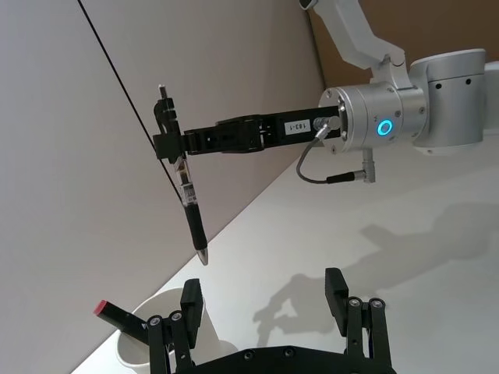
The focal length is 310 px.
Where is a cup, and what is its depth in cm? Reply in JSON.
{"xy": [132, 352], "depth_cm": 28.7}
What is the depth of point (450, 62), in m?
0.245
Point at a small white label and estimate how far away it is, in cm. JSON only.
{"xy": [299, 126], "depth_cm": 24.3}
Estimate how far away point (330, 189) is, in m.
0.630
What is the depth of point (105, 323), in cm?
45.5
